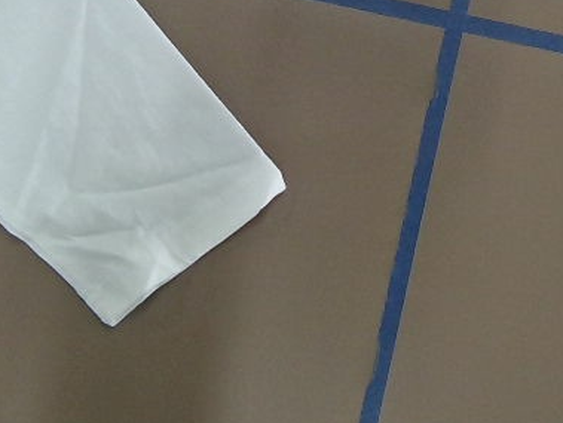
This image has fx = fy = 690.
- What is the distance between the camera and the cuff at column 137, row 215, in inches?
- ~14.7 inches
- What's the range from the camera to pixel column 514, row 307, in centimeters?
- ~37.9 centimeters
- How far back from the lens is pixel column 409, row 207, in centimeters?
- ~37.9 centimeters
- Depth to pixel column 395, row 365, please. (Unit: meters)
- ~0.378 meters
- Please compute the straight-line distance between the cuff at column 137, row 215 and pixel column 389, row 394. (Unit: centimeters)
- ~16.7 centimeters
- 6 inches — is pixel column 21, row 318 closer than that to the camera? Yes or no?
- no
